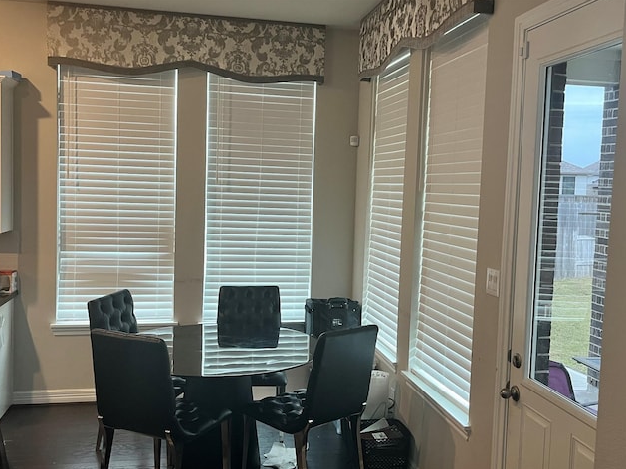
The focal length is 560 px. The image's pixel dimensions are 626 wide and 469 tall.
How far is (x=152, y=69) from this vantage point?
416 centimetres

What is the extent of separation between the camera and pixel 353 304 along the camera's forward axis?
422 centimetres

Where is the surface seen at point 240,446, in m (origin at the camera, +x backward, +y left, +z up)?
(-3.19, 0.41, -1.21)

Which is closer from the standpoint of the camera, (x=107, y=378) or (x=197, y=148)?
(x=107, y=378)

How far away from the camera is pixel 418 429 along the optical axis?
3.24 meters

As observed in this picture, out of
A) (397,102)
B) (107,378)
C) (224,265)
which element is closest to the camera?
(107,378)

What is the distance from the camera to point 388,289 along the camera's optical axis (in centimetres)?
385

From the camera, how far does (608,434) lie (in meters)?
1.08

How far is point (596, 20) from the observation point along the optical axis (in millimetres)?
1812

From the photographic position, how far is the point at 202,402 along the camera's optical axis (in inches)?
122

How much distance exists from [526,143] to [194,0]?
8.74 feet

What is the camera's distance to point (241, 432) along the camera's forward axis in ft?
10.5

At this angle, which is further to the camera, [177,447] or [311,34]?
[311,34]

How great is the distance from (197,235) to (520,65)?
2823 millimetres

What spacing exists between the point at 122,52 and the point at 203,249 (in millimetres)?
1579

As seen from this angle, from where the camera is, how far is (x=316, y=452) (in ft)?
11.8

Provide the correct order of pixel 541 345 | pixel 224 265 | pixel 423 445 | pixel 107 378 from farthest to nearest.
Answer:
pixel 224 265, pixel 423 445, pixel 107 378, pixel 541 345

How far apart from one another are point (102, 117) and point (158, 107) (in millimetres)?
422

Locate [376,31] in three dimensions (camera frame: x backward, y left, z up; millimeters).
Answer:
(-3870, -438, 1400)

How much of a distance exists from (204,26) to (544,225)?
3.08 m

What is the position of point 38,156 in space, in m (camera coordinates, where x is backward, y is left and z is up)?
(-4.12, 2.02, 0.57)

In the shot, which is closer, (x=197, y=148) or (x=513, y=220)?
(x=513, y=220)

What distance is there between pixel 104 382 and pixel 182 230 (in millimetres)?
1826
